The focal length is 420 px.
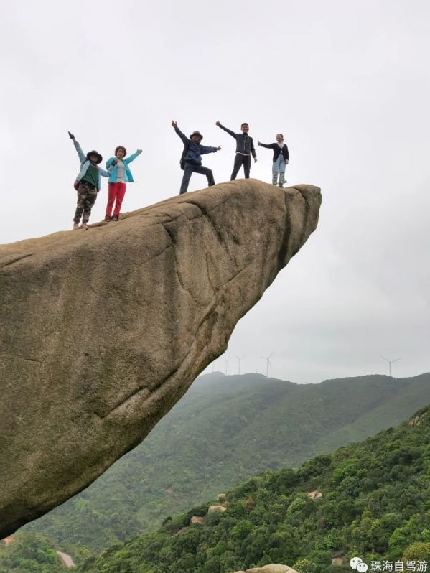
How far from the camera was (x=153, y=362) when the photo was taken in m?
8.95

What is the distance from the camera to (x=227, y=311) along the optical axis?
38.3ft

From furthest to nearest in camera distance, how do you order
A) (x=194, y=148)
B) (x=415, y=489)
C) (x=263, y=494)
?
(x=263, y=494) → (x=415, y=489) → (x=194, y=148)

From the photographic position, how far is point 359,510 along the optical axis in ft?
130

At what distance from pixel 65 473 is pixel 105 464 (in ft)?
2.93

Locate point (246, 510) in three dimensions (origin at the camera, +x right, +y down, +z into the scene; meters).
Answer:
(3.68, 26.14, 49.29)

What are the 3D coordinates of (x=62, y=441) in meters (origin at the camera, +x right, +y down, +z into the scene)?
(-2.82, 2.86, 7.75)

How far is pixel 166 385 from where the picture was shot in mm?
9375

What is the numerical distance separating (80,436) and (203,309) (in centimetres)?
409

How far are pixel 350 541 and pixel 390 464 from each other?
1110 centimetres

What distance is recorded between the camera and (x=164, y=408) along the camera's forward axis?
9.57 metres

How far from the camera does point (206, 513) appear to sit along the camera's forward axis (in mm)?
54283

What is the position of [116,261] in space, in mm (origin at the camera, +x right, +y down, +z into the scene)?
(-2084, -529, 8817)

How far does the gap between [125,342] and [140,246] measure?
2.13 m

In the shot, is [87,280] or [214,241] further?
[214,241]

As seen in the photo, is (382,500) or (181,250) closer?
(181,250)

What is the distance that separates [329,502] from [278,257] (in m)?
37.8

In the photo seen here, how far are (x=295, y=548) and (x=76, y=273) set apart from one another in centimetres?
4071

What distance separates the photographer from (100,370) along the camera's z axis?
8.21 m

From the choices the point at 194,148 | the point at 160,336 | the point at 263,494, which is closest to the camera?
the point at 160,336

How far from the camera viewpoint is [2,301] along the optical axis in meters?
7.78

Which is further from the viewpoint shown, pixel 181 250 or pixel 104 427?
pixel 181 250

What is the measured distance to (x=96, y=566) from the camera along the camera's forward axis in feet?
166
